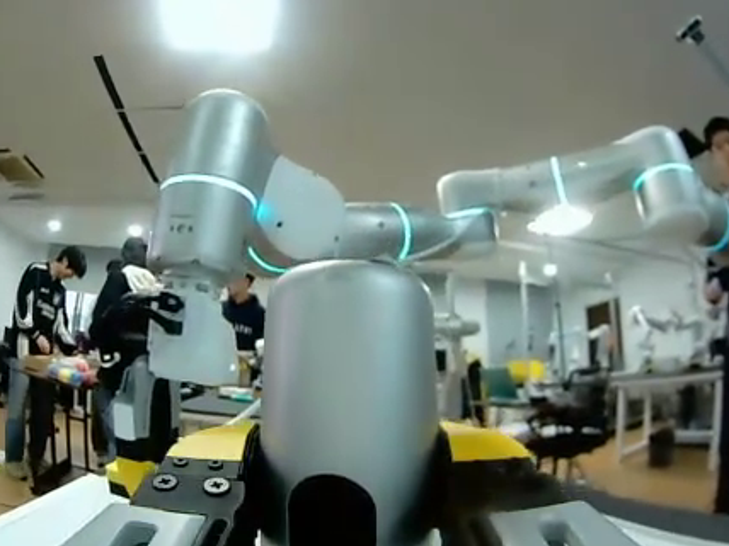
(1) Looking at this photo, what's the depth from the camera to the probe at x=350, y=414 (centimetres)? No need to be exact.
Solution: 8 centimetres or so.
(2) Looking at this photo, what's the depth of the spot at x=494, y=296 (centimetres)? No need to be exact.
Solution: 554 centimetres or so.
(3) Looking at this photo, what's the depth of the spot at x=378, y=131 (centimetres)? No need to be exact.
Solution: 260 centimetres or so.
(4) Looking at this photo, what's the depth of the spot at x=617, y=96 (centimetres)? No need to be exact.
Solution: 189 centimetres or so.
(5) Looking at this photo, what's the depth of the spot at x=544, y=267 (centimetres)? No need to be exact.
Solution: 498 centimetres or so.
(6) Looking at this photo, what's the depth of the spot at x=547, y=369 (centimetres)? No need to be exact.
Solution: 437 centimetres or so.
